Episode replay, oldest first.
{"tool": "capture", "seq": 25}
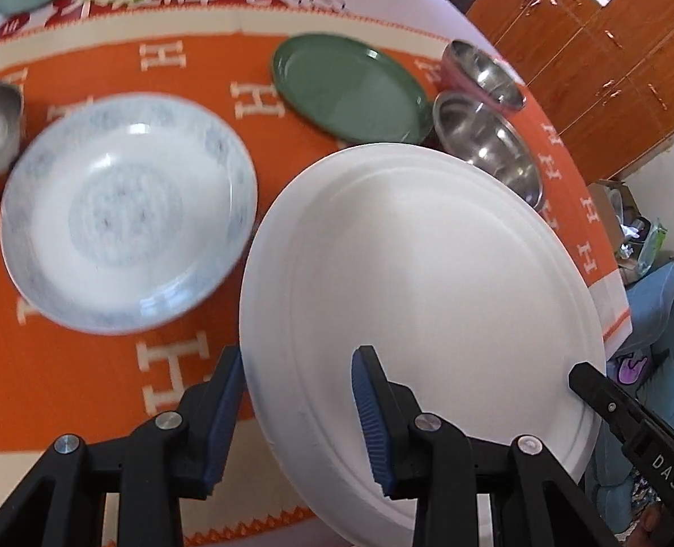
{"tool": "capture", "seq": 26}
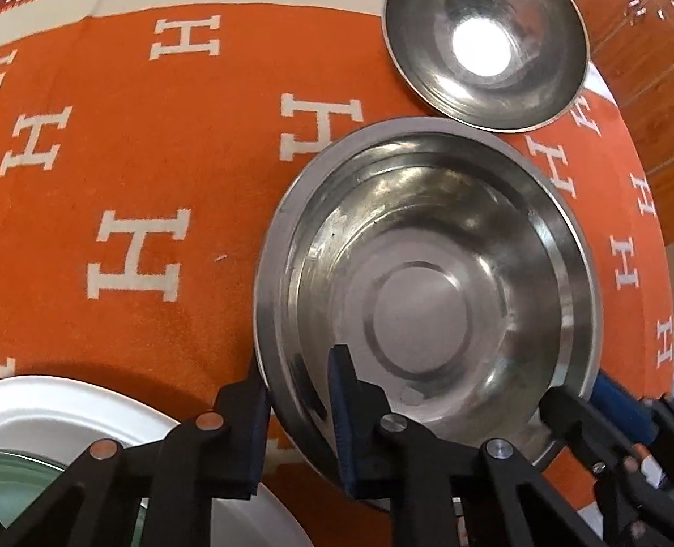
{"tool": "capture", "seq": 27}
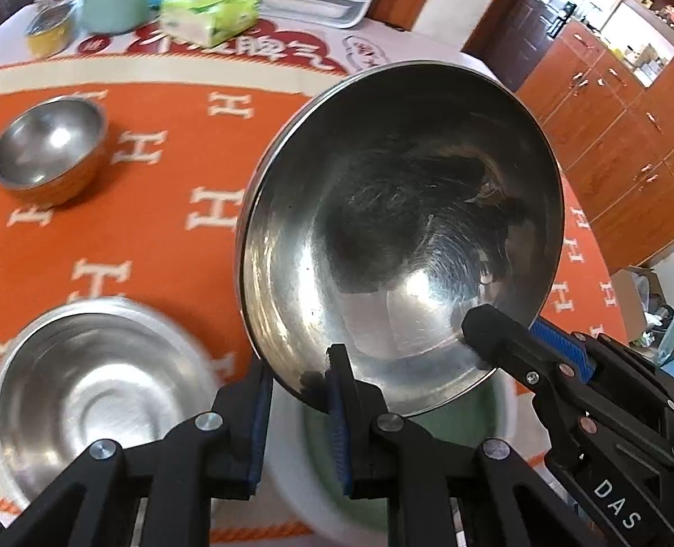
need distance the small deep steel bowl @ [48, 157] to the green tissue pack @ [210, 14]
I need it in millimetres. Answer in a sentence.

The green tissue pack @ [210, 14] lies at a distance from the small deep steel bowl @ [48, 157] of about 292 millimetres.

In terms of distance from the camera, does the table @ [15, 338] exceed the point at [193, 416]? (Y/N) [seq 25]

Y

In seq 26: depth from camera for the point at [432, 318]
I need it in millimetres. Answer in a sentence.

The point at [432, 318] appears at a camera distance of 161 millimetres.

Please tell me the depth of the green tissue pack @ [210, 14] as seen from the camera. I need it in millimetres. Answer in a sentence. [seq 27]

The camera depth at the green tissue pack @ [210, 14] is 345 millimetres.

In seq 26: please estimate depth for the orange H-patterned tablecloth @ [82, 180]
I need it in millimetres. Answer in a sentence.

The orange H-patterned tablecloth @ [82, 180] sits 138 millimetres from the camera.

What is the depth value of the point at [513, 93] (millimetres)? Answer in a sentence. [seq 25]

The image puts the point at [513, 93] at a depth of 371 millimetres.

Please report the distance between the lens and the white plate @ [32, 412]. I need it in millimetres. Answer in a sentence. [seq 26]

The image puts the white plate @ [32, 412] at a depth of 96 millimetres.

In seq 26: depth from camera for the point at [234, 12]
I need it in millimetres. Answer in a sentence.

The distance between the camera and the point at [234, 12] comes out to 183 millimetres.

